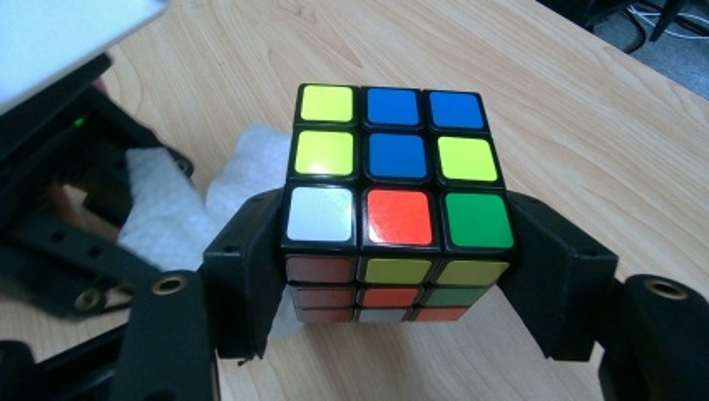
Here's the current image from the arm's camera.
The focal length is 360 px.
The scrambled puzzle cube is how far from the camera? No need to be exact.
8 centimeters
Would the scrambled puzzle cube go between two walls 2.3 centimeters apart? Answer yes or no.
no
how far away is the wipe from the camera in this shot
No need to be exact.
13 centimeters
